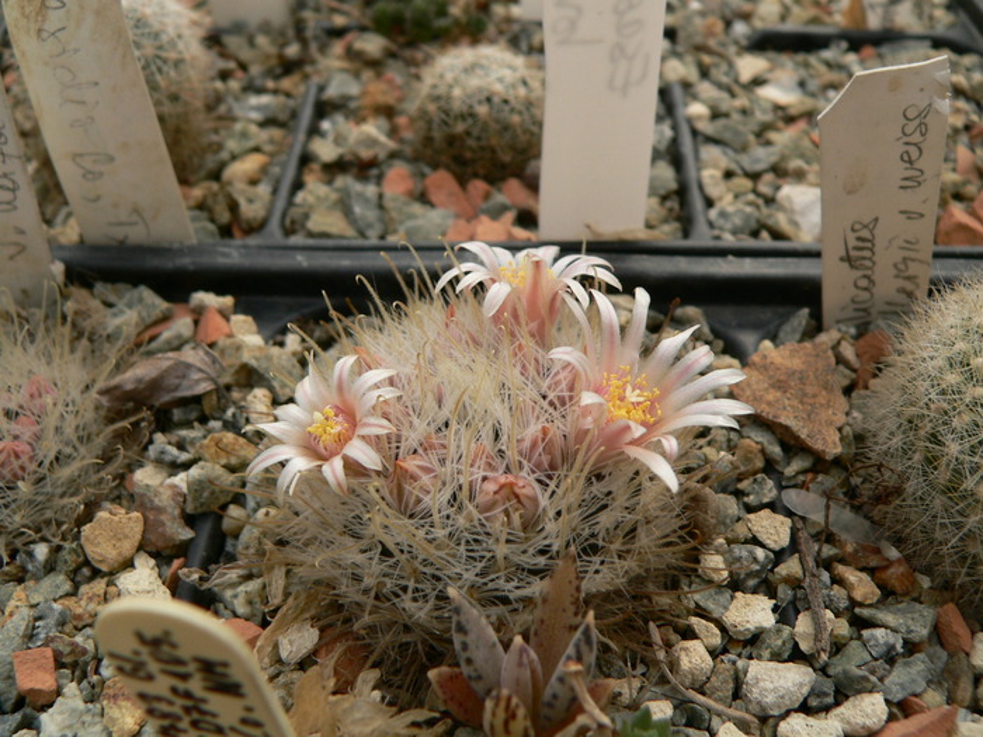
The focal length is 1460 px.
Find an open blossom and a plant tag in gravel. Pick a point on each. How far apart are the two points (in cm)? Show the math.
Open blossom: at (643, 390), depth ≈ 17.8 cm
Plant tag in gravel: at (881, 188), depth ≈ 20.4 cm
Difference in the image plane ≈ 4.5 cm
Depth difference = 20.4 - 17.8 = 2.6 cm
Straight-line distance = √(difference in the image plane² + depth difference²) = √(4.5² + 2.6²) = 5.2 cm
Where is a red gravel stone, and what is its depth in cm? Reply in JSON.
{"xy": [798, 395], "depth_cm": 20.5}
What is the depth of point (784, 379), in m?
0.208
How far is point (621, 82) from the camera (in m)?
0.216
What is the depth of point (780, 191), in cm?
25.2
